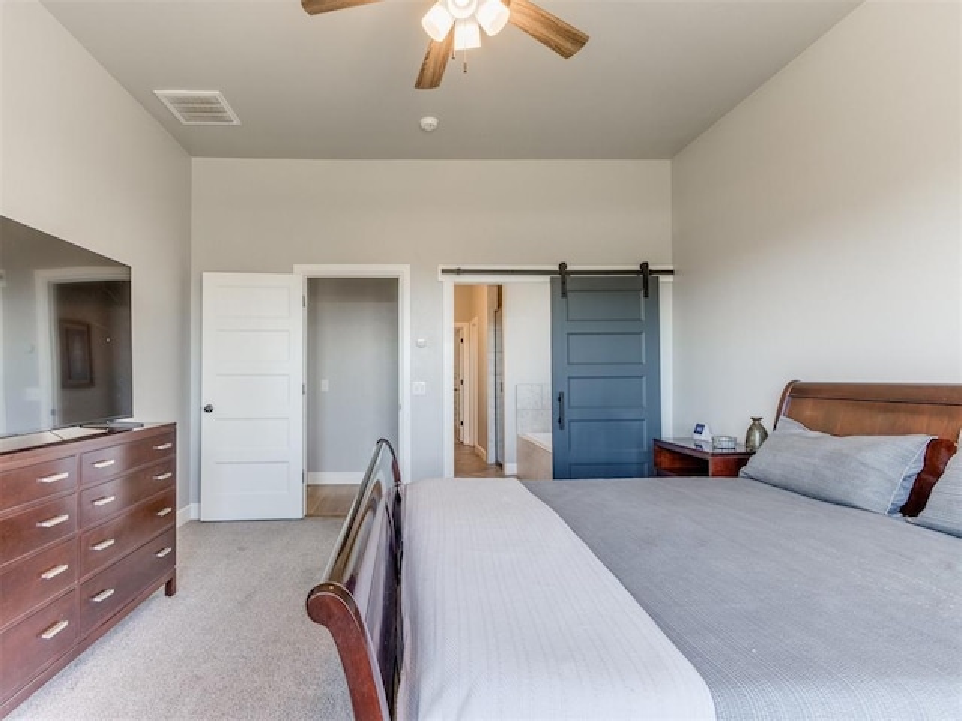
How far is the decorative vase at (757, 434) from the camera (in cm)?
293.8
